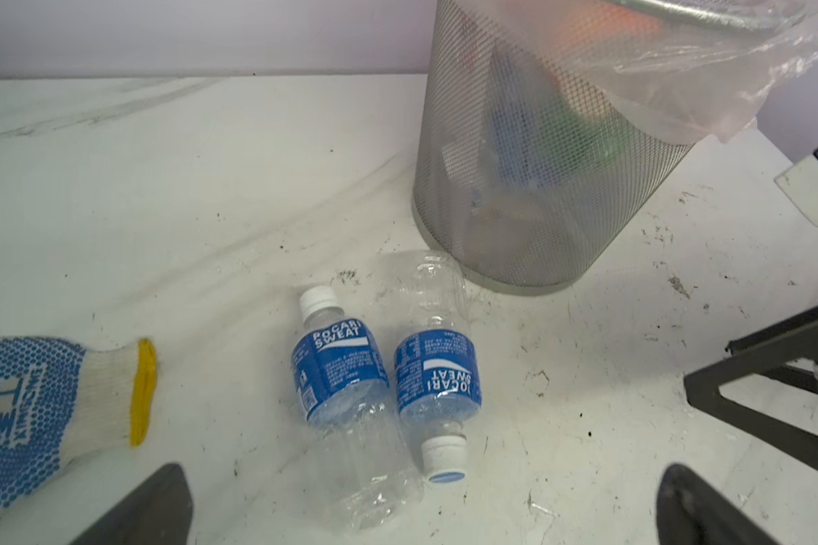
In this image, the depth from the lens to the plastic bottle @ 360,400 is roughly 31.2 centimeters.
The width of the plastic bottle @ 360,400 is 5.9 centimeters.
